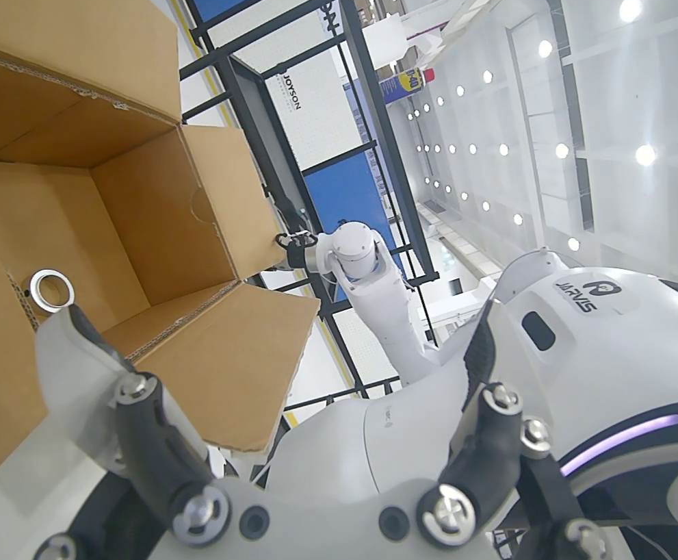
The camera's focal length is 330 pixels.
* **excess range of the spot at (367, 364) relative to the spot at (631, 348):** 350.1 cm
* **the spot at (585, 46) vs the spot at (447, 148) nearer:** The spot at (585, 46)
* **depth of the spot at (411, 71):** 91.4 cm
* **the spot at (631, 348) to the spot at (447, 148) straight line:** 693.0 cm
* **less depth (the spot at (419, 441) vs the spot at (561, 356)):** The spot at (561, 356)
